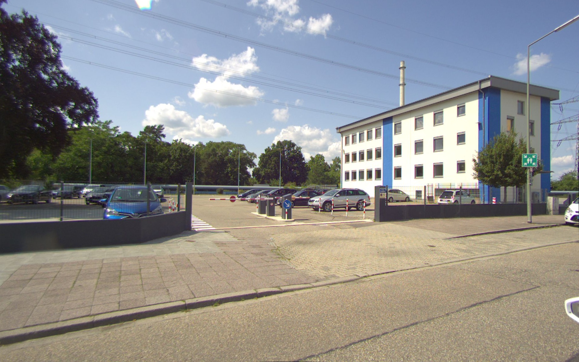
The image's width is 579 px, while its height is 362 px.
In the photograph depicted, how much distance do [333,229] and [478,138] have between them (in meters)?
27.2

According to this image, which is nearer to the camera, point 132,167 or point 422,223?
point 422,223

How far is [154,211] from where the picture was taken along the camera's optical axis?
929cm

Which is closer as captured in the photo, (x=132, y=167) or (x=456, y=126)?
(x=456, y=126)

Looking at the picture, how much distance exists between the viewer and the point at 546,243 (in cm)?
917

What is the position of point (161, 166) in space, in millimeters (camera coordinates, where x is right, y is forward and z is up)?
(-31988, 73021, 3906)

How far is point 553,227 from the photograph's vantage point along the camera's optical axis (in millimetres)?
13187

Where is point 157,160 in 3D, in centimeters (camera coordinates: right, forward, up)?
(-3298, 7310, 544)

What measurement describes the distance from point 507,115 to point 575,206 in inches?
870

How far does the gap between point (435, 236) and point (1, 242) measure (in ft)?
37.8

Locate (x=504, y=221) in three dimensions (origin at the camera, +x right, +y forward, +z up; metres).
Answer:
(10.18, 14.21, -1.75)

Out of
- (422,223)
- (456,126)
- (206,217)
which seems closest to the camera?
(422,223)

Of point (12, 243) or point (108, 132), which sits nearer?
point (12, 243)

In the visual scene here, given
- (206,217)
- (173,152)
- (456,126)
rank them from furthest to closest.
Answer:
(173,152) > (456,126) > (206,217)

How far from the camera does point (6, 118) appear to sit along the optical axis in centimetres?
1742

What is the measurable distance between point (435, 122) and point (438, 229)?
94.1ft

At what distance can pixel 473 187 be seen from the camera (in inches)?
1225

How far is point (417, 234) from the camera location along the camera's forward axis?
34.3 ft

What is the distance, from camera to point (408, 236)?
10.0m

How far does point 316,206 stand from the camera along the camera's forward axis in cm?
1970

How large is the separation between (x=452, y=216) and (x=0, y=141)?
27.1 metres

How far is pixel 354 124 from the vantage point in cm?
4902

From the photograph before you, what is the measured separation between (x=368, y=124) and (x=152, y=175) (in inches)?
1989
